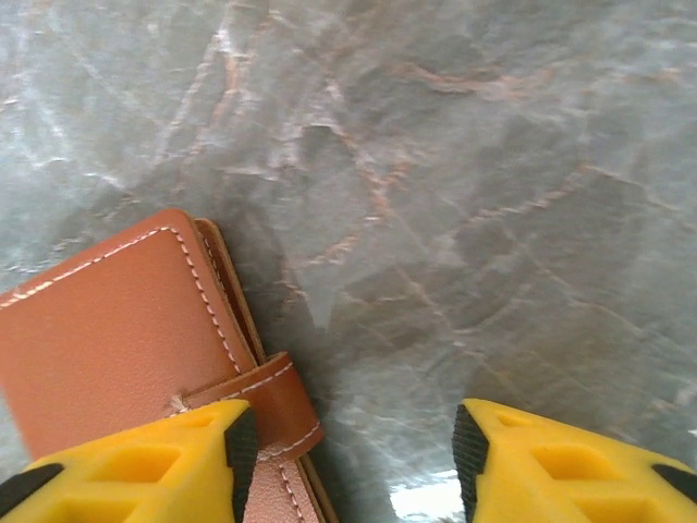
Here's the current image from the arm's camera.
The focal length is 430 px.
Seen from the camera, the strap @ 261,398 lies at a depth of 3.7 inches.
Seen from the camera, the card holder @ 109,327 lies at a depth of 4.1 inches.
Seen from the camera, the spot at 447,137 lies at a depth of 3.3 inches.
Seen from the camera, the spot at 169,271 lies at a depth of 3.9 inches.
